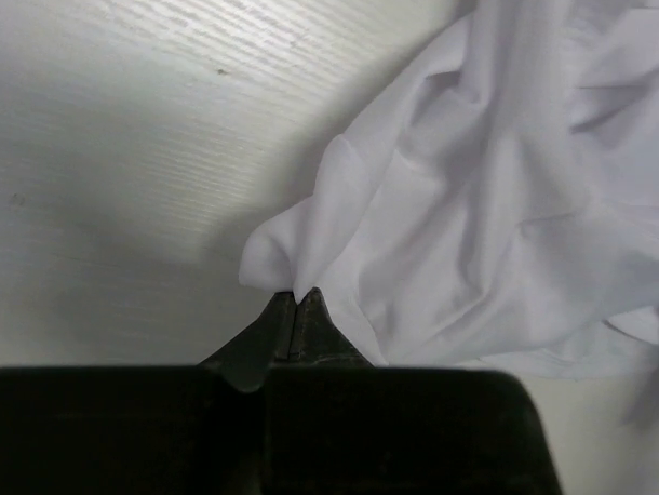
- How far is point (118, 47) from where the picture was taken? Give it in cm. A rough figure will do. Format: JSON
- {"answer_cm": 12}
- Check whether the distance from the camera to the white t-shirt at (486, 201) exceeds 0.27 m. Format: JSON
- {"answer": false}
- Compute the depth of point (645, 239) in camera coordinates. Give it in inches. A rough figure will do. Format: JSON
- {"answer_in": 7}
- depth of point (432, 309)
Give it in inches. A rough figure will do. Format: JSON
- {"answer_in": 7}
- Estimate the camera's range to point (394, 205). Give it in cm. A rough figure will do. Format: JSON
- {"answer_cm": 17}
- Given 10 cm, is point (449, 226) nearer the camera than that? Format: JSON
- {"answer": false}
